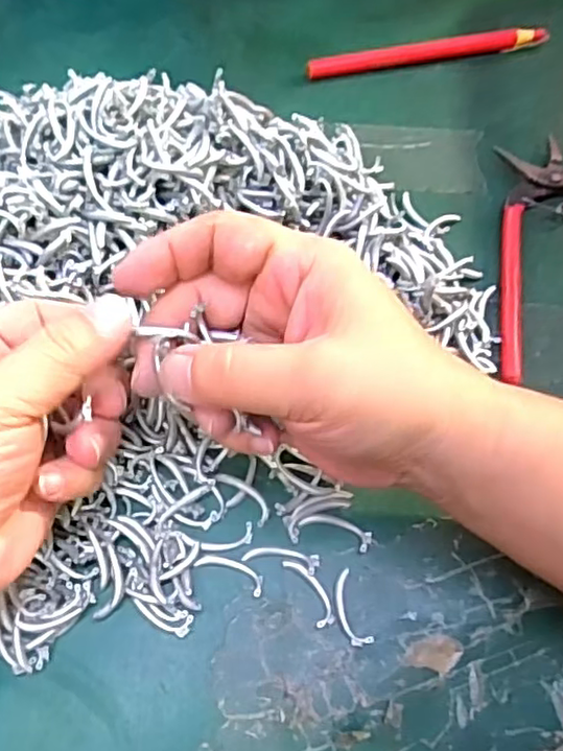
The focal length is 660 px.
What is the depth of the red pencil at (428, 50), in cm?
37.4
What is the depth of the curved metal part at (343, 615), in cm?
25.8
